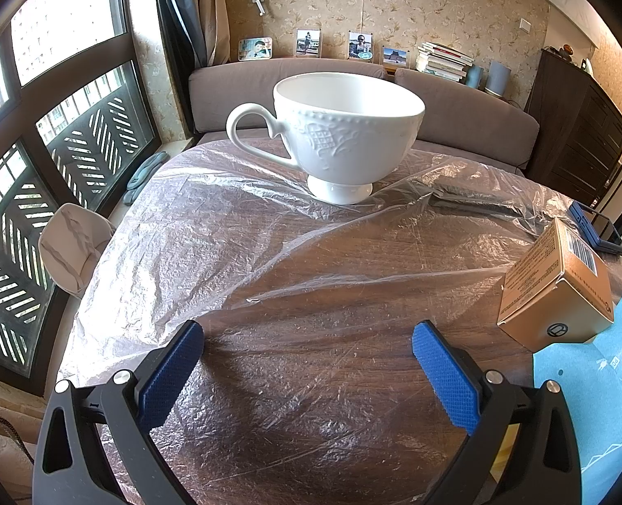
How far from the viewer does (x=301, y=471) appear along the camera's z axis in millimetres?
72

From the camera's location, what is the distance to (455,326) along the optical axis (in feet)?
0.36

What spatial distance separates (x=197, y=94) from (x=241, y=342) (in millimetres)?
1277

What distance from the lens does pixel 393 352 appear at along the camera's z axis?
103mm

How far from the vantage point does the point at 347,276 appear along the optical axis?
0.13m

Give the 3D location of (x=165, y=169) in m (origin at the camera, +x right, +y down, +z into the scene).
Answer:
(-0.129, -0.074, 0.187)

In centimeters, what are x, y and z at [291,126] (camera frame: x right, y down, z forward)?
(-0.9, -6.1, 11.0)

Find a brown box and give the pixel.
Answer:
(554, 292)

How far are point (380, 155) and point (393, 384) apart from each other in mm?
107

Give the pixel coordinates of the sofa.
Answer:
(211, 92)

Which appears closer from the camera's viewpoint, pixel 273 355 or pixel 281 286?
pixel 273 355

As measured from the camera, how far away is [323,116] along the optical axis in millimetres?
97

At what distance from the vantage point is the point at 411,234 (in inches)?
5.64

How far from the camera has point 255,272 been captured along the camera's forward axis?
0.13 meters

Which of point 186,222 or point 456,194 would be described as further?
point 456,194

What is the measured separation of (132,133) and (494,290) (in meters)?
1.44

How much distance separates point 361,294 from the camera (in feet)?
0.39

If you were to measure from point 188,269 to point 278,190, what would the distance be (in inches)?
3.06

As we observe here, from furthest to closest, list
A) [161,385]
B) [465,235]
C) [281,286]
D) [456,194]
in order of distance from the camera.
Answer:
[456,194] → [465,235] → [281,286] → [161,385]

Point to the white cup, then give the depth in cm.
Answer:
(341, 133), 10.1 cm
